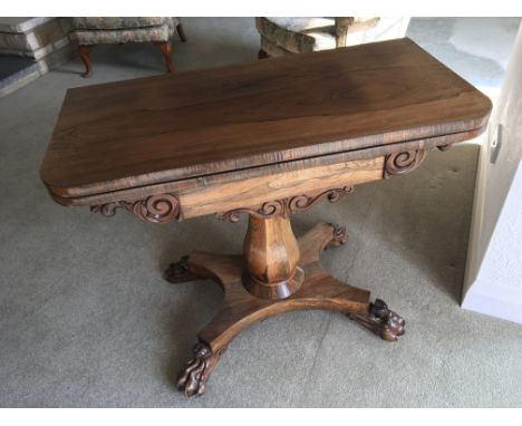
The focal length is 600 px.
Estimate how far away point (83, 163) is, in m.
1.142
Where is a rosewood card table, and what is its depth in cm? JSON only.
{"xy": [262, 166], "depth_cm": 112.5}
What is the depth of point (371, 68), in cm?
133.1
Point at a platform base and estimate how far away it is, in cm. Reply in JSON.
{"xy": [266, 308], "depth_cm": 149.5}
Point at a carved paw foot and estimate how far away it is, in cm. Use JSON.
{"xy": [382, 321], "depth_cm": 149.8}
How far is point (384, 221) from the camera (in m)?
1.853
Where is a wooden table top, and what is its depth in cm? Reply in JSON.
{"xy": [255, 116], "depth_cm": 120.9}
